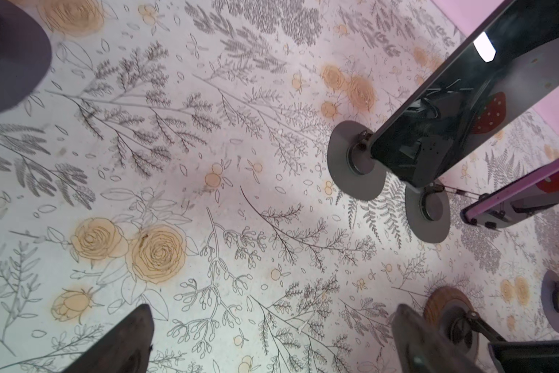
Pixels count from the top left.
[request] What left-right and up-down translation of the end effector aligns it with the glossy black phone seen at (555, 24), leaving depth alone?
[reply] 17.0 cm right, 9.8 cm up
[request] Still short of the glossy black phone seen at (555, 24) after the jaws advance 20 cm straight ahead?
[reply] no
